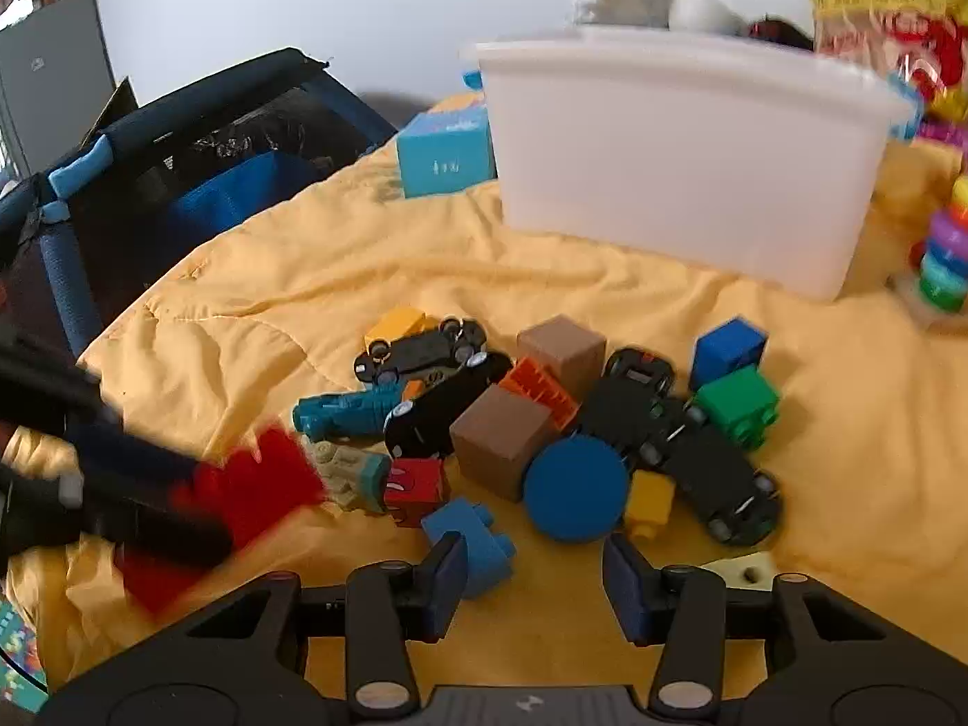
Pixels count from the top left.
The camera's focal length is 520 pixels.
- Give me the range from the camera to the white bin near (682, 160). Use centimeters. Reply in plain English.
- Relative to the camera, the white bin near (682, 160) sits at a depth of 26 centimeters.
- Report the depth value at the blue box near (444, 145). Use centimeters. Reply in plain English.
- Measured from the camera, the blue box near (444, 145) is 38 centimeters away.
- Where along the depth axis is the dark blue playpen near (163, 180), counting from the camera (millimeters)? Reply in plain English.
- Looking through the camera, the dark blue playpen near (163, 180) is about 551 millimeters away.
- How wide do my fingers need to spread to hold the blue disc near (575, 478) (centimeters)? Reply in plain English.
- A grasp on the blue disc near (575, 478) requires a jaw opening of about 4 centimeters.
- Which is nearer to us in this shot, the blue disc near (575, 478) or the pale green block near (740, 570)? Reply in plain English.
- In the comparison between the blue disc near (575, 478) and the pale green block near (740, 570), the closer to the camera is the pale green block.
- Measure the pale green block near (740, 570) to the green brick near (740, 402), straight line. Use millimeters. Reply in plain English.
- The 3D distance between the pale green block near (740, 570) and the green brick near (740, 402) comes to 70 millimeters.
